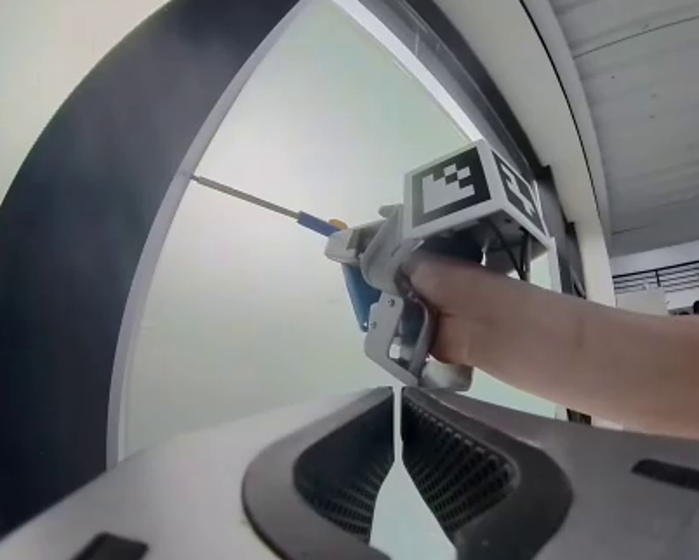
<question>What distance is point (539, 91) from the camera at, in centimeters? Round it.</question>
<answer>91 cm</answer>
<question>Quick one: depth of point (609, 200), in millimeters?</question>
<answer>1807 mm</answer>
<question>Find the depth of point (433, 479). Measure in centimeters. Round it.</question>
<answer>8 cm</answer>
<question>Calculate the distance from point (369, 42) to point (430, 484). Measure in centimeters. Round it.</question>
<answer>76 cm</answer>
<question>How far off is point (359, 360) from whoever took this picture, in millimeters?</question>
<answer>362 mm</answer>
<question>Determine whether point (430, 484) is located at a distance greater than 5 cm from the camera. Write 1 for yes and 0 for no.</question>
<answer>1</answer>
